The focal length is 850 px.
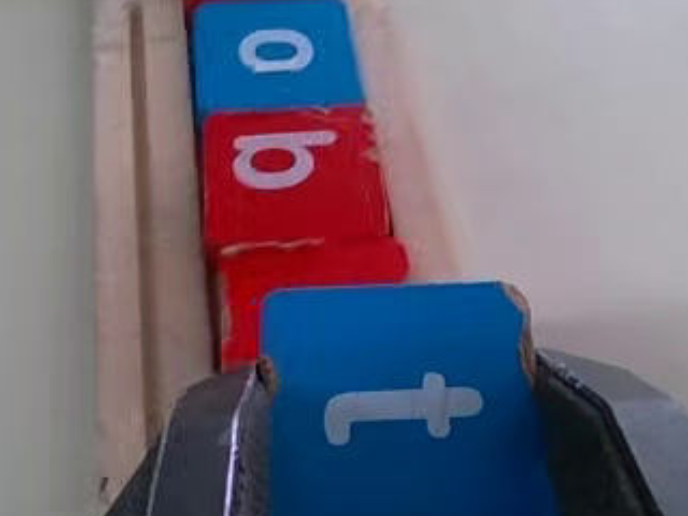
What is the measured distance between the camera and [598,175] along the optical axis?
16.5 centimetres

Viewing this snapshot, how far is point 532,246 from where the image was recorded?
0.508 feet

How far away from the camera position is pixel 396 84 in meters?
0.173

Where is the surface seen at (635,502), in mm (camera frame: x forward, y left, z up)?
(66, -23, -19)

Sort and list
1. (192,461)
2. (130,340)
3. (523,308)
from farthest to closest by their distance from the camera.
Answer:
(130,340)
(523,308)
(192,461)

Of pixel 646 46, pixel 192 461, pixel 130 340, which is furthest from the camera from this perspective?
pixel 646 46

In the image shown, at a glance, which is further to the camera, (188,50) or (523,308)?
(188,50)

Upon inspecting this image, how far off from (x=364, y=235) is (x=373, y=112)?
0.032 metres

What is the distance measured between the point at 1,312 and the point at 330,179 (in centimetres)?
6.1

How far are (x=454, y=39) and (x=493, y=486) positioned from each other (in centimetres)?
11.9

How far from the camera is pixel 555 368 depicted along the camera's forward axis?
0.301 feet

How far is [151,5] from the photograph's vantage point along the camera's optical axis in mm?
187

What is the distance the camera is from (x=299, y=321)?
0.332 feet

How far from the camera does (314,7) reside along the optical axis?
18.0 cm

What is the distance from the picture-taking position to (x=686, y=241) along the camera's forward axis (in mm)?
157

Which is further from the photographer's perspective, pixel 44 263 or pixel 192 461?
pixel 44 263

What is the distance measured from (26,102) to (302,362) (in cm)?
10.3

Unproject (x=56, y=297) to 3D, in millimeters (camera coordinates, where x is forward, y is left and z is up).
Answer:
(144, 49, -7)

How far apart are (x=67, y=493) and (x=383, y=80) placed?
99mm

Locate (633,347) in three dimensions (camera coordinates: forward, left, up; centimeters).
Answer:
(14.3, -4.9, -1.5)

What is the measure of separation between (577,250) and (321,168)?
48mm

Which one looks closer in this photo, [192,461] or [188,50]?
[192,461]

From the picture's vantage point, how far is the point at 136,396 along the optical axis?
0.131m
